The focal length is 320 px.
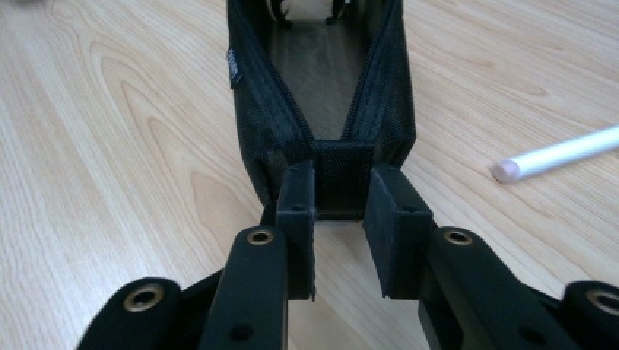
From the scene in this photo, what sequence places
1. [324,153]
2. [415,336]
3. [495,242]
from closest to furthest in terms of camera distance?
1. [324,153]
2. [415,336]
3. [495,242]

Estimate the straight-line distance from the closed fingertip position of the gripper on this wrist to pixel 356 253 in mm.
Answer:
55

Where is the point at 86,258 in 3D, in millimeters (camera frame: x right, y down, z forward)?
(-109, 41, 154)

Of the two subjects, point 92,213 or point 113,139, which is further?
point 113,139

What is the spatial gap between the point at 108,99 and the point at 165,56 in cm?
5.8

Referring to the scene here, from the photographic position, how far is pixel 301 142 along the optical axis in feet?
0.318

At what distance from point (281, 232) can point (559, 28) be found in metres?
0.330

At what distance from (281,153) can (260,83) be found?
0.096 ft

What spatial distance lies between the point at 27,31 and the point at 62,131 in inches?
5.75

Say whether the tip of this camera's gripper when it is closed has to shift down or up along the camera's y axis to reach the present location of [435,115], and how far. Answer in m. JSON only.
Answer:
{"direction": "up", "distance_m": 0.045}

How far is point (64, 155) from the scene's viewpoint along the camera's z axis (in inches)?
7.57

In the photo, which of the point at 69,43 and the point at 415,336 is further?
the point at 69,43

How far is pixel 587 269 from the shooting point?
0.150 metres

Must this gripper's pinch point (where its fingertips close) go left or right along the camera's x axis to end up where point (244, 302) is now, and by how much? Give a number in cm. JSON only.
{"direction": "left", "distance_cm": 2.0}

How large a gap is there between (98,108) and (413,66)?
9.00 inches

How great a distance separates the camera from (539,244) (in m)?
0.157

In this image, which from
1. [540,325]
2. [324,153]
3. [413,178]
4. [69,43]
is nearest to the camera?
[540,325]

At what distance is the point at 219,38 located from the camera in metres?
0.264

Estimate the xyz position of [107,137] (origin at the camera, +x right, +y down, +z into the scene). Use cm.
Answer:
(-12.8, -2.3, 20.1)

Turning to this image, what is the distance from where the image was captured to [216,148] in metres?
0.195

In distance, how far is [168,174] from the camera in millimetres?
184

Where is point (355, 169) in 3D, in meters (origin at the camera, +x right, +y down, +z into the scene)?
(0.014, -0.001, 0.097)

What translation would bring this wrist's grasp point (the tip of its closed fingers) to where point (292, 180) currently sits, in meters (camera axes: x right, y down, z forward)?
(-0.013, -0.005, -0.024)

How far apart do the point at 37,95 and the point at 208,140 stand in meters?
0.138

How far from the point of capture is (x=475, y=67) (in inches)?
9.46

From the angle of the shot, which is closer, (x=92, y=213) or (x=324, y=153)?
(x=324, y=153)

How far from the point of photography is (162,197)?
17.5 cm
